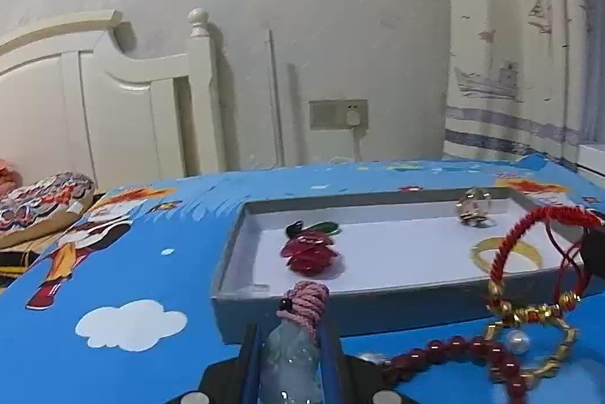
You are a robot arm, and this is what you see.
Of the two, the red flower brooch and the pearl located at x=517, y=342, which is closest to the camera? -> The pearl
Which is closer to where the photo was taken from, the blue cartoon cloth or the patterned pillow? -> The blue cartoon cloth
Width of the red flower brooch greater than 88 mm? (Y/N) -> N
